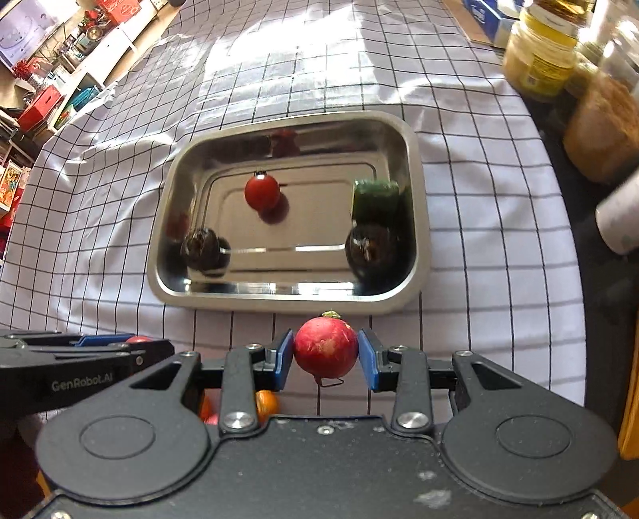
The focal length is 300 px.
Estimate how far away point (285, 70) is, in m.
0.325
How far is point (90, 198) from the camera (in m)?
0.356
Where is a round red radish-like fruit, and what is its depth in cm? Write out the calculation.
Location: (260, 190)
Edge pixels: (249, 206), (275, 179)
Size in the image = sqrt((275 - 249)^2 + (206 - 179)^2) = 37 px
Real size: about 3.4 cm
Distance from the camera = focal length * real size / size in the image = 300 * 3.4 / 37 = 27.6 cm
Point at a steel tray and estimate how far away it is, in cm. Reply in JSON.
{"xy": [287, 262], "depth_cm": 26.5}
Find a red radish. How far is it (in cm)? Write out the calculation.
Location: (324, 346)
Edge pixels: (303, 324), (349, 370)
Size in the image = sqrt((349 - 303)^2 + (370 - 324)^2) = 65 px
Real size: about 2.9 cm
Distance from the camera = focal length * real size / size in the image = 300 * 2.9 / 65 = 13.4 cm
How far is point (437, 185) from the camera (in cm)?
26.1
